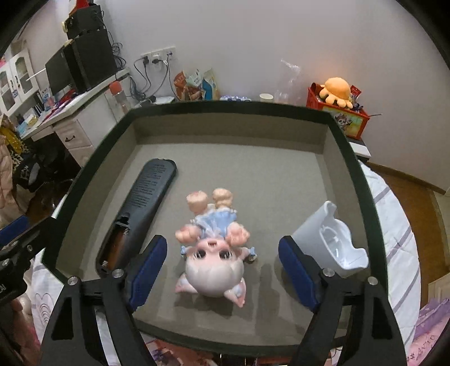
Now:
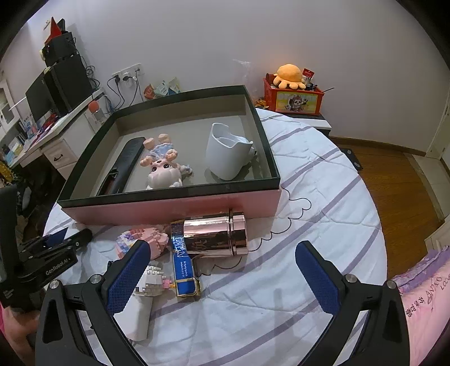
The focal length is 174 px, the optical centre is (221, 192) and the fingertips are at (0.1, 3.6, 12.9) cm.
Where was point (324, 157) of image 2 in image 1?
[400, 243]
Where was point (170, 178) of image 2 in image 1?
[230, 282]
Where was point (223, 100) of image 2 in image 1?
[291, 125]
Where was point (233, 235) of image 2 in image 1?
out of view
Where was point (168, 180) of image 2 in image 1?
[227, 285]
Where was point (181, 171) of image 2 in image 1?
[244, 260]
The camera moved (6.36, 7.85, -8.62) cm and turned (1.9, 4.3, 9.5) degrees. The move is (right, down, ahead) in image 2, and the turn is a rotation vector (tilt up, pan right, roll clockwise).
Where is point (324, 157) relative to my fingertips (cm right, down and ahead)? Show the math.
In image 1: (400, 243)
Lens distortion: too large to triangulate
Estimated depth ≈ 22.1 cm
Right of the camera ≈ 15.2 cm
Down from the camera ≈ -5.2 cm
Offset = (right, down, depth) - fingertips = (15.2, -5.2, 22.1) - (0.1, 3.6, 12.9) = (15.1, -8.8, 9.2) cm
Between the fingers? no
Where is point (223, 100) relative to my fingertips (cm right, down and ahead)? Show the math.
In image 1: (291, 125)
Lens distortion: too large to triangulate
Estimated depth ≈ 29.5 cm
Right of the camera ≈ 0.3 cm
Down from the camera ≈ -17.3 cm
Offset = (right, down, depth) - fingertips = (0.3, -17.3, 29.5) - (0.1, 3.6, 12.9) = (0.2, -20.9, 16.6) cm
Between the fingers? no
